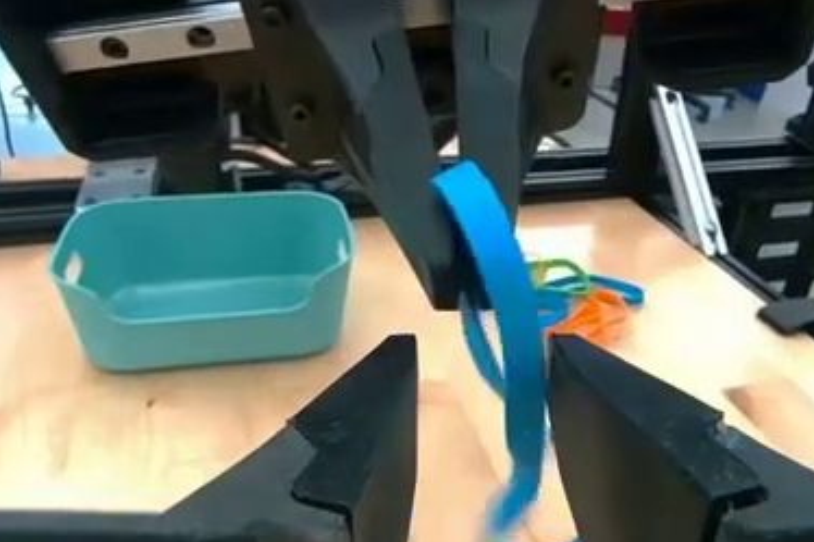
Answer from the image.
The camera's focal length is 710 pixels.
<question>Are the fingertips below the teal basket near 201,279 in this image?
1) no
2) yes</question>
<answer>2</answer>
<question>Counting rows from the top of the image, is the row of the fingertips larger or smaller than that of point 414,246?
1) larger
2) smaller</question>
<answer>1</answer>
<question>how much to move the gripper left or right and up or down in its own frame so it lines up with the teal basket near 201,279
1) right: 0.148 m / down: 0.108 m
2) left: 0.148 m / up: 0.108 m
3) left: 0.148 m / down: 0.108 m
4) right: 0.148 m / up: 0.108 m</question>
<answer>3</answer>
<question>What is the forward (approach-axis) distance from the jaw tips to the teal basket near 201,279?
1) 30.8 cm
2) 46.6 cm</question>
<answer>1</answer>
